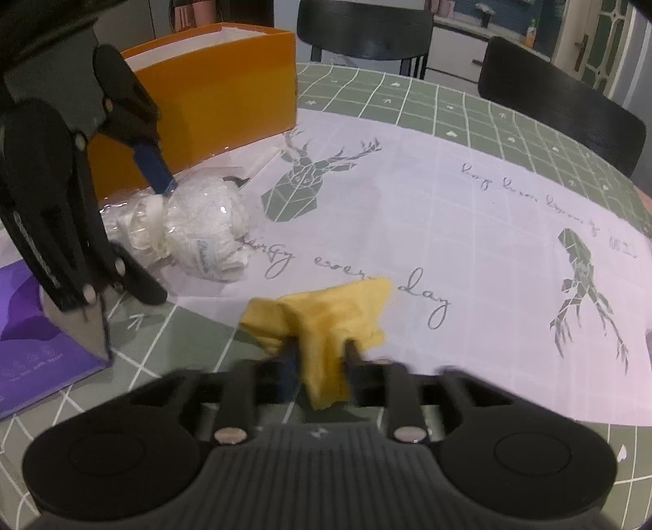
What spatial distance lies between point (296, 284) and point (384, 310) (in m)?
0.059

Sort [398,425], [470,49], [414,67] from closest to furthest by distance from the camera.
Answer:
1. [398,425]
2. [470,49]
3. [414,67]

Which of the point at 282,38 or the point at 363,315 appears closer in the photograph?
the point at 363,315

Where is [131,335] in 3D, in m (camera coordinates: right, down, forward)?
(-0.126, 0.040, 0.172)

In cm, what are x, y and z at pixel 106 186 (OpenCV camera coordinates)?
(-20.4, -8.4, 22.8)

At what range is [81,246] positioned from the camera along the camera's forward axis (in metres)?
0.104

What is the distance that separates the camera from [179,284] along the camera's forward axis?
0.197m

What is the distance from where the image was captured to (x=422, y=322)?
18.5 cm

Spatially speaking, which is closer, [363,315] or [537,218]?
[363,315]

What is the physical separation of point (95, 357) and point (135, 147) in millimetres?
136

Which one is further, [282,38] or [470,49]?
[470,49]

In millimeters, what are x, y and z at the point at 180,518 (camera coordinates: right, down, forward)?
(-22, 37, 32)

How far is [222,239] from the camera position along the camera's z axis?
0.546ft

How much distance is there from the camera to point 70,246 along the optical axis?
8.8cm

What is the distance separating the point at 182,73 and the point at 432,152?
0.267 meters

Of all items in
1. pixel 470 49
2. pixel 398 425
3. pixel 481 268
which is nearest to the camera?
pixel 398 425

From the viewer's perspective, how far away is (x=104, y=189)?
8.99 inches

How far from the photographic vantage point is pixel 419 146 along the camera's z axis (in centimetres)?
30.9

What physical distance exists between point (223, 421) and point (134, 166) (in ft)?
0.887

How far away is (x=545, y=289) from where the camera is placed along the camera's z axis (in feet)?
0.661

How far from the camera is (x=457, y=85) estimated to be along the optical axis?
1.480 m

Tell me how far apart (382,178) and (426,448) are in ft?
0.832

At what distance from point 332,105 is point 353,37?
1.962 feet
